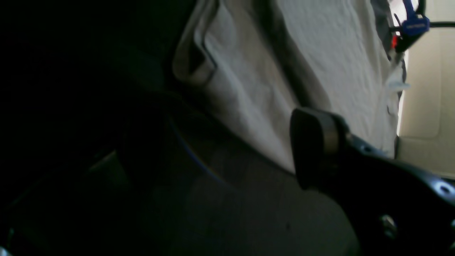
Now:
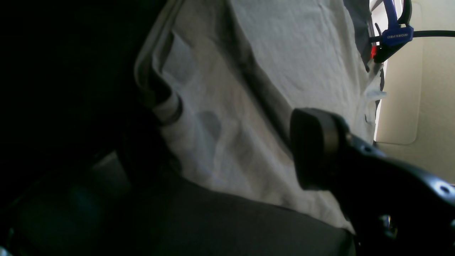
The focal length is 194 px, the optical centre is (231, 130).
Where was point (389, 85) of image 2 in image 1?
[411, 76]
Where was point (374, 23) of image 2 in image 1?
[393, 13]
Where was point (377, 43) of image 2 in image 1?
[397, 33]
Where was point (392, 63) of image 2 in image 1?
[413, 54]
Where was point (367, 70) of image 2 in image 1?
[389, 59]
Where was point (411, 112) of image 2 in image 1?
[435, 104]
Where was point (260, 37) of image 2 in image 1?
[287, 14]
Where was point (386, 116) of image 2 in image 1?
[408, 108]
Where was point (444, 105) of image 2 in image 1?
out of view
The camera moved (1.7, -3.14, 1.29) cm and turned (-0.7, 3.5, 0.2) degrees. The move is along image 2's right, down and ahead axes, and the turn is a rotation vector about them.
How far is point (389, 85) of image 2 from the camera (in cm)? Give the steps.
Same point in image 1: (411, 76)
Lens distortion: small
Without the rotation = (411, 76) rotated by (0.7, -3.5, -0.2) degrees = (390, 76)
Disparity in y = 76 - 85 = -9 px, too small to triangulate
Estimated depth ≈ 64.9 cm
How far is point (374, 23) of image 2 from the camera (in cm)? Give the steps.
Same point in image 1: (393, 13)
Lens distortion: small
Without the rotation = (393, 13) rotated by (0.7, -3.5, -0.2) degrees = (375, 15)
Disparity in y = 15 - 23 = -8 px, too small to triangulate
Estimated depth ≈ 50.4 cm
